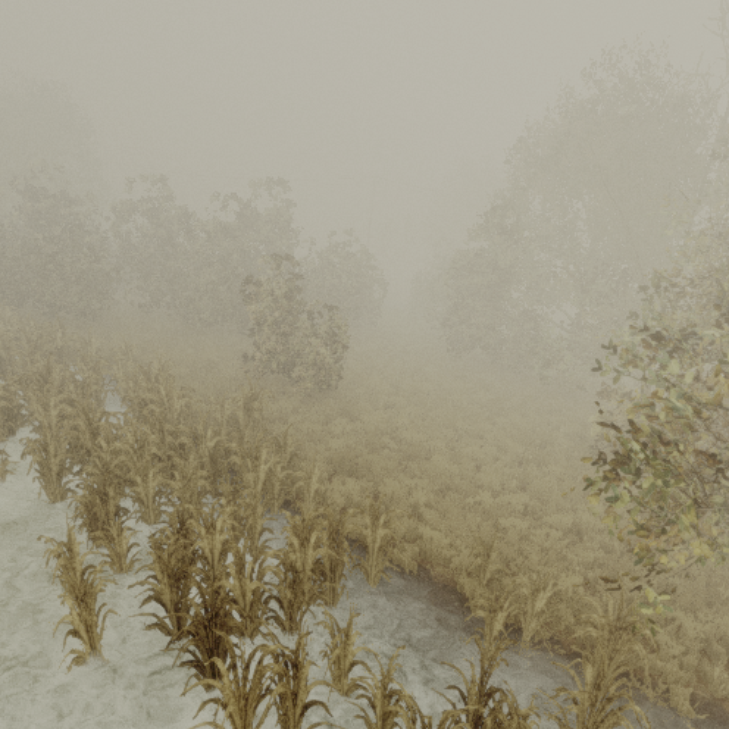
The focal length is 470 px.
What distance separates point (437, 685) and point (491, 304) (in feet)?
56.8

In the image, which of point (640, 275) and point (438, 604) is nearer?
point (438, 604)

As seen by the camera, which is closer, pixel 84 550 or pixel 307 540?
pixel 307 540

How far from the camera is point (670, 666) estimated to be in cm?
614

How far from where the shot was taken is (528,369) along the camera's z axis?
21.8 m

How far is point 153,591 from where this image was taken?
6.66 metres

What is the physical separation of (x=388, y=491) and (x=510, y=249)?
12.8 m

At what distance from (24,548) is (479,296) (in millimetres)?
19024

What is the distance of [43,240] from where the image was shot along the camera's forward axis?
73.3 ft

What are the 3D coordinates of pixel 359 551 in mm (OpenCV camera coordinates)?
(-83, 3456, 8401)

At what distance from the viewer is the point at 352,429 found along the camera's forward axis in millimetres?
13488

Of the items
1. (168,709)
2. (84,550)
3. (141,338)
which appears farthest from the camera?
(141,338)

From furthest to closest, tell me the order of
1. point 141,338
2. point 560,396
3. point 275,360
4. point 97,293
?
1. point 97,293
2. point 141,338
3. point 560,396
4. point 275,360

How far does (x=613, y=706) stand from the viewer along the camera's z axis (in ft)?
19.1

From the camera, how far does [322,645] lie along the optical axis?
21.2 feet

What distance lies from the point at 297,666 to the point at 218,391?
11.4 metres

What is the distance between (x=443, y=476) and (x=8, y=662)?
8.11 meters

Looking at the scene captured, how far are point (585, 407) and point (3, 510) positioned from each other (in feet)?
57.7

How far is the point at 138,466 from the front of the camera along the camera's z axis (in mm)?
8191

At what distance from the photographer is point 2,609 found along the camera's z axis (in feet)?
22.5

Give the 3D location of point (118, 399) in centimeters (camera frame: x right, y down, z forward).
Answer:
(-764, 112, 1473)

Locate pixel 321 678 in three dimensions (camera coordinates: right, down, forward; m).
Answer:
(-0.57, 4.21, 6.01)
